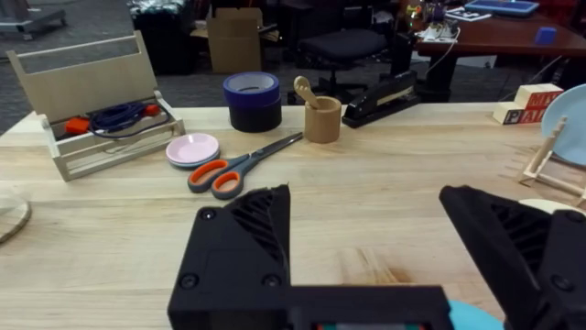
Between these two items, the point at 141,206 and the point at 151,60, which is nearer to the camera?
the point at 141,206

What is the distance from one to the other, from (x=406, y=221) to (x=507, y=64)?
10.825 feet

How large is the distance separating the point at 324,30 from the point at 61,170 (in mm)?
2215

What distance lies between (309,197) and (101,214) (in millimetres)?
267

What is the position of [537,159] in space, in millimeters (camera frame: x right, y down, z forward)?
(346, -12, 467)

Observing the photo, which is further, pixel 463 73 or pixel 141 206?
pixel 463 73

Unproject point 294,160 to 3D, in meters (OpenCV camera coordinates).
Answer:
(0.006, -0.012, 0.514)

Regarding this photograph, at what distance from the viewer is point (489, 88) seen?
2669 millimetres

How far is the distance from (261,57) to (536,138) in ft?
9.409

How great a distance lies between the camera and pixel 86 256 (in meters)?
0.369

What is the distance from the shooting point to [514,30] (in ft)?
4.808

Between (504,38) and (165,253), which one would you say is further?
(504,38)

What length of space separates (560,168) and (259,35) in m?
2.864

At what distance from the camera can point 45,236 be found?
0.393 m

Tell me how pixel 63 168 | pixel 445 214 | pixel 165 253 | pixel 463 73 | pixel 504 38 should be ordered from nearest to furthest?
pixel 165 253 < pixel 445 214 < pixel 63 168 < pixel 504 38 < pixel 463 73

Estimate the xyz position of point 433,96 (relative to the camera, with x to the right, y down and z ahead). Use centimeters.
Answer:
(65.6, -32.8, 152.9)

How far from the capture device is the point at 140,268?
35.6 cm

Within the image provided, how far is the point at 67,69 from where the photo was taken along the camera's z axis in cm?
55.1

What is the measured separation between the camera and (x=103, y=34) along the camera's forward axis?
373.8 cm

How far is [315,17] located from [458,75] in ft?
4.723

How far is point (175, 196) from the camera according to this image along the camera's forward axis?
17.69 inches

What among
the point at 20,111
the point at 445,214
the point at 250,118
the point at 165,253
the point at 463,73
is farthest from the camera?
the point at 463,73

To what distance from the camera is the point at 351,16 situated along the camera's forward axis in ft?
8.242
